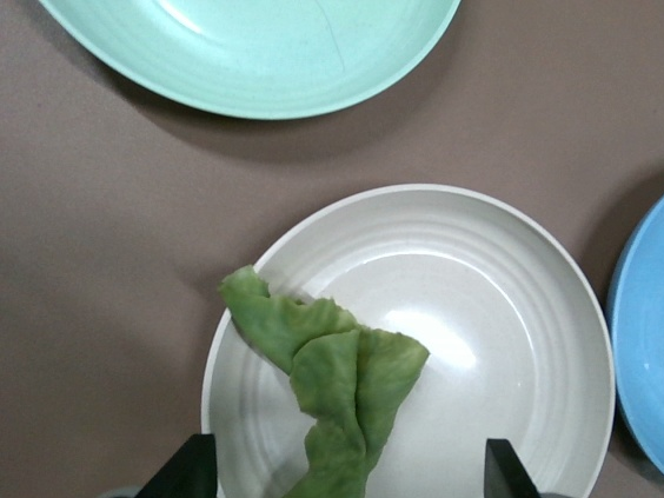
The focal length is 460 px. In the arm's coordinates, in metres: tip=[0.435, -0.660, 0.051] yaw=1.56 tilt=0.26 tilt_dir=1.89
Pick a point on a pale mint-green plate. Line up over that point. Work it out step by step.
Pale mint-green plate: at (263, 59)
Where the gripper would land: (340, 437)
Error right in the picture ≈ -0.029 m
Error up in the picture ≈ 0.167 m
Picture right, in the arm's axes = (cos(yaw), sin(yaw)) = (cos(1.56), sin(1.56)) = (0.011, 1.000)
Picture up, in the arm's axes = (-sin(yaw), cos(yaw)) = (-1.000, 0.011)
Move = error right × picture right + error up × picture up = -0.029 × (0.011, 1.000) + 0.167 × (-1.000, 0.011) = (-0.167, -0.027) m
New position = tip + move = (0.435, -0.660) + (-0.167, -0.027) = (0.268, -0.687) m
Distance to move = √((-0.167)² + (-0.027)²) = 0.169 m
Lined up before moving (within 0.02 m)? 0.169 ≥ 0.02, so no
